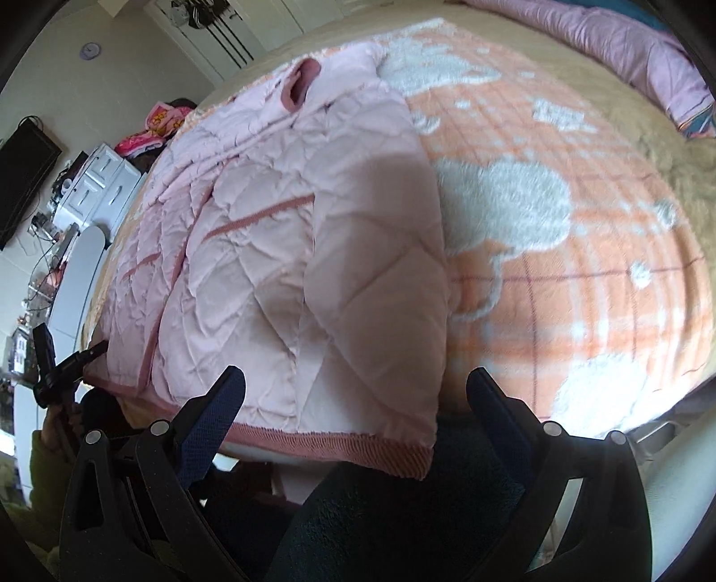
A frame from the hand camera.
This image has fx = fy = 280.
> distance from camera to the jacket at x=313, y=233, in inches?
Around 7.5 in.
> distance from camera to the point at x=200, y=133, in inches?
Around 13.9 in.
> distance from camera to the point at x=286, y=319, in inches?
Around 6.4 in.
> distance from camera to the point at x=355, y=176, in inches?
Around 7.4 in.
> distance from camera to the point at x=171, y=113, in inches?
Around 60.2 in.
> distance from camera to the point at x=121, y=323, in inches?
Around 11.1 in.
